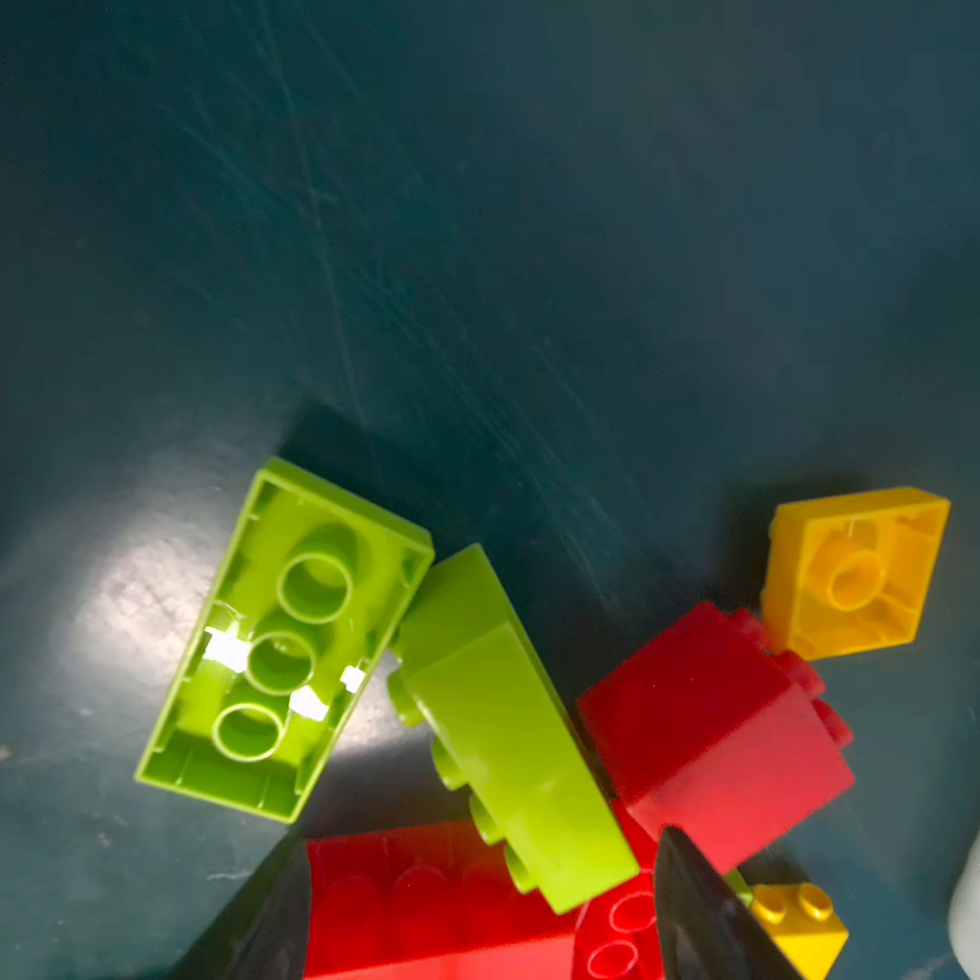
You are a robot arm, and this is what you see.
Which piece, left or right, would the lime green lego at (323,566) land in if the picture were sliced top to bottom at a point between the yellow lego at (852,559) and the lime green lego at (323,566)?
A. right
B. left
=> B.
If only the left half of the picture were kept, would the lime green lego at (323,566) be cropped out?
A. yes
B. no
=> B.
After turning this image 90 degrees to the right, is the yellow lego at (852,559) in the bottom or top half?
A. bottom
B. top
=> A.
